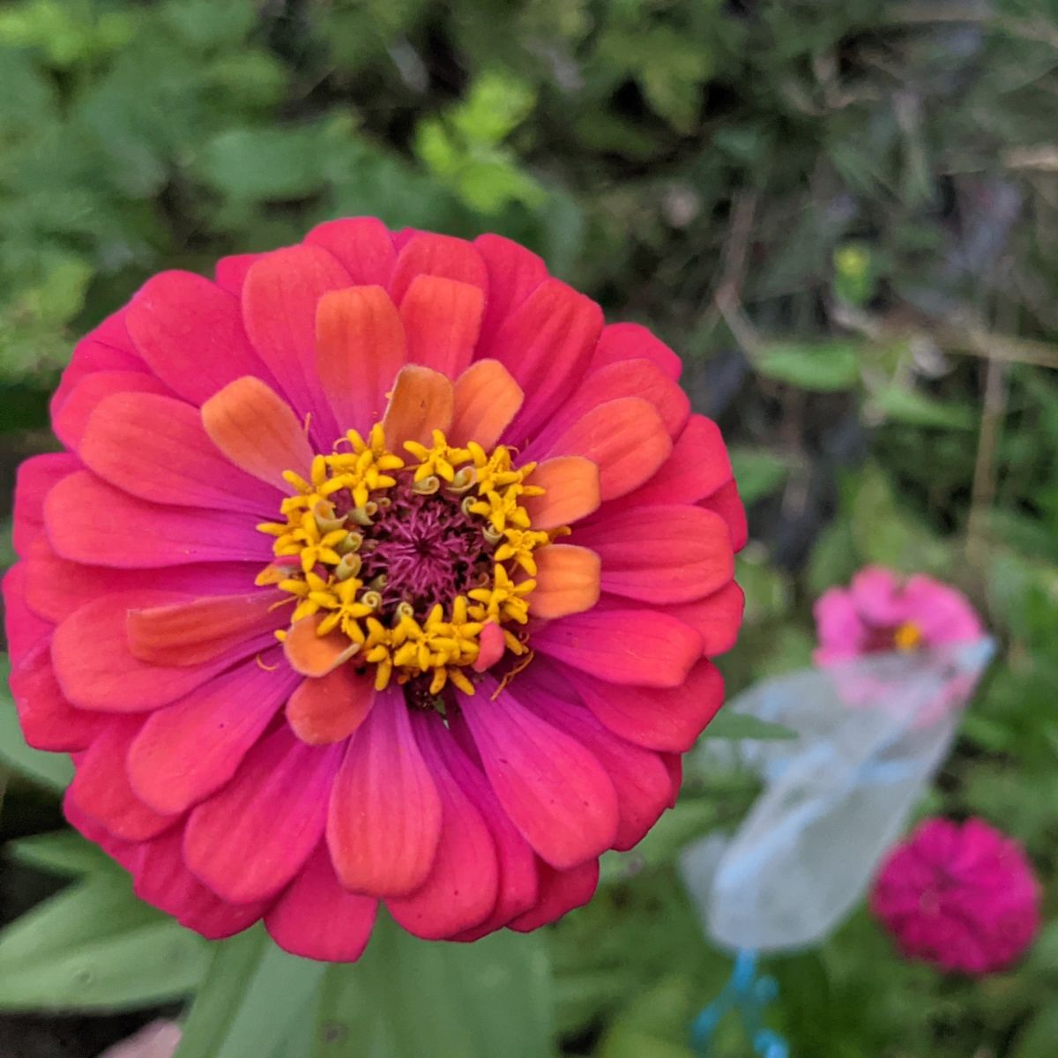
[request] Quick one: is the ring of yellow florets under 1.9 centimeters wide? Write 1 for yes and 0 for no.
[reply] 0
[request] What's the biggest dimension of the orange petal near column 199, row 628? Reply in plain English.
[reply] Roughly 1.7 centimeters.
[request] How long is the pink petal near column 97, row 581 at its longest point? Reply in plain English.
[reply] About 2.6 centimeters.
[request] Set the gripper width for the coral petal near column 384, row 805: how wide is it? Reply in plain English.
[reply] It's about 1.2 centimeters across.
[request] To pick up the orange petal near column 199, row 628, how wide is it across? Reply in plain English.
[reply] Probably around 0.7 centimeters.
